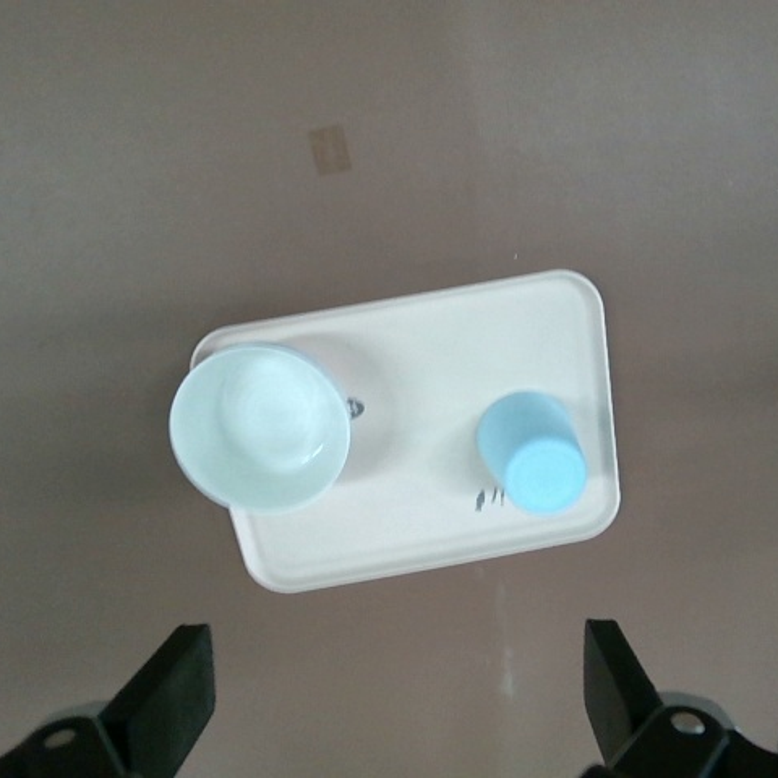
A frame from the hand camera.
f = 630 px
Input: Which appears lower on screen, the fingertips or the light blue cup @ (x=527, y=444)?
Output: In the image, the fingertips appear lower than the light blue cup @ (x=527, y=444).
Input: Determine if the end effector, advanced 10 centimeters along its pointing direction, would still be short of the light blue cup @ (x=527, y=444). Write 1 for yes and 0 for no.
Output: 1
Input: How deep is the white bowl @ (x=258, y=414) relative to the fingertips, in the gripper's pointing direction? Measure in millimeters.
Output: Close to 300 millimeters.
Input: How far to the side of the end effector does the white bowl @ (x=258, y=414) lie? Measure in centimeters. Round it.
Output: Best guess: 12 centimeters to the left.
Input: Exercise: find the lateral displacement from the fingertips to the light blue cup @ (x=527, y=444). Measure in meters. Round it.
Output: Should be 0.07 meters to the right.
